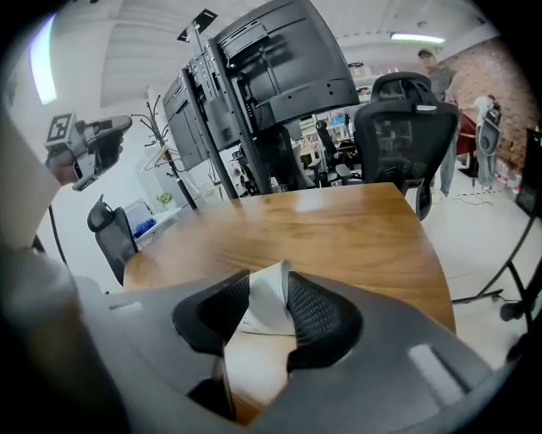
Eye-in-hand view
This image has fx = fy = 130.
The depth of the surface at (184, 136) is 0.68 m.
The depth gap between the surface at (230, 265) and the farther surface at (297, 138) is 1.80 m.
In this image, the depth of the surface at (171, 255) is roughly 0.33 m.
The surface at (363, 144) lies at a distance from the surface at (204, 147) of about 0.79 m.
